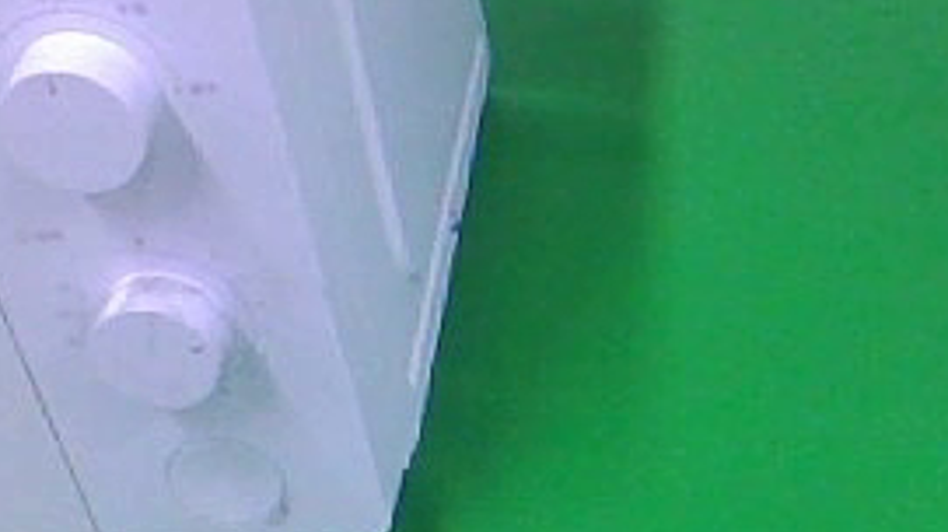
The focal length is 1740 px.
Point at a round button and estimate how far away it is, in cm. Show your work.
Position in the image: (78, 99)
Opposite edges: (4, 80), (152, 142)
Span in pixels = √((152 - 4)² + (142 - 80)²) = 160 px
Real span ≈ 3.7 cm
Depth = focal length · real span / span in pixels = 1740 · 3.7 / 160 = 40.2 cm
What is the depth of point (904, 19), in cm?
76.1
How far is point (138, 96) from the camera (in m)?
0.422
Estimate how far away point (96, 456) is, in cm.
51.7
